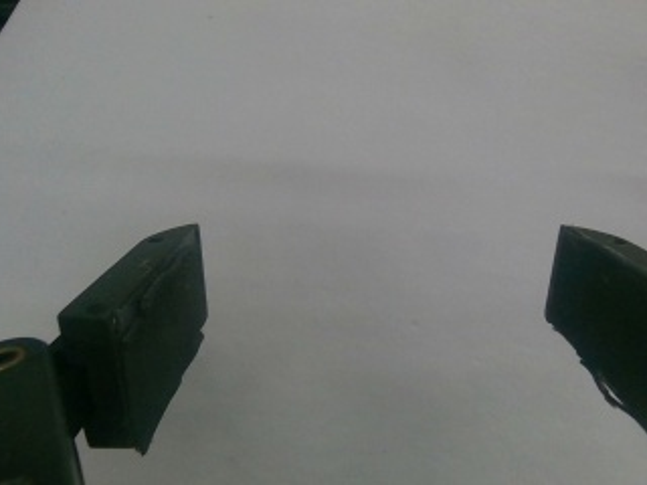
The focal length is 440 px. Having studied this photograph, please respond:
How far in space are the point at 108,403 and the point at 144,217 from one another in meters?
0.09

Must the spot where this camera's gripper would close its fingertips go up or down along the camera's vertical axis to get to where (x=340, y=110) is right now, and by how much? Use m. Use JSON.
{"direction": "up", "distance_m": 0.058}

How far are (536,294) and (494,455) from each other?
5.7cm

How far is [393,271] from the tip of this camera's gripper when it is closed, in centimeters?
3.7

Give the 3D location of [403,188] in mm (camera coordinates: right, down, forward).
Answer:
(30, -20, 167)

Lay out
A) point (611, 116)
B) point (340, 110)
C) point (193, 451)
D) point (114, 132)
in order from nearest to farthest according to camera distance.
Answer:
1. point (193, 451)
2. point (114, 132)
3. point (340, 110)
4. point (611, 116)

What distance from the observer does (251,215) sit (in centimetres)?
15.0

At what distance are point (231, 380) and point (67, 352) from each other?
59 millimetres

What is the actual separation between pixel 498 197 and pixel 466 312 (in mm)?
55

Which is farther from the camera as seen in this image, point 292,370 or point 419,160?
point 419,160

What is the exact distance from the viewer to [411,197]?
0.540 ft

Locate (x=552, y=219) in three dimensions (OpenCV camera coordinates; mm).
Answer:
(89, -9, 169)

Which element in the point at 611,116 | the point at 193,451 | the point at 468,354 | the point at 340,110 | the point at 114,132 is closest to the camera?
the point at 193,451

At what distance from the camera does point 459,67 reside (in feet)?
0.71

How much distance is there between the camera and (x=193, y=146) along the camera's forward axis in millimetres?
163

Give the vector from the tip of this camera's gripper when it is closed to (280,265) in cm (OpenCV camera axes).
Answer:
(-2.6, 0.5, 3.0)

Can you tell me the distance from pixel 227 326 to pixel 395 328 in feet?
0.17

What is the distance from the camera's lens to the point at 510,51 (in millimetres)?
231

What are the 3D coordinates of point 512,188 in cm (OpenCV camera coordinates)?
(7.6, -2.2, 17.5)

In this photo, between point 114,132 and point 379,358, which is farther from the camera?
point 114,132

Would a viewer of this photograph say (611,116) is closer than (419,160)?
No

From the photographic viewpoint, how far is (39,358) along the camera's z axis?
0.06 m

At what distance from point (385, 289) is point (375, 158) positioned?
0.189 ft

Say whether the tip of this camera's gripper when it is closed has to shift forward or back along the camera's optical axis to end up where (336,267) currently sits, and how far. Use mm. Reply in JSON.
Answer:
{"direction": "forward", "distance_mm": 32}

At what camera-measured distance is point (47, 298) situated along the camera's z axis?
12.5 cm

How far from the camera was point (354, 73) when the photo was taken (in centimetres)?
20.1

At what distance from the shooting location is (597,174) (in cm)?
18.7
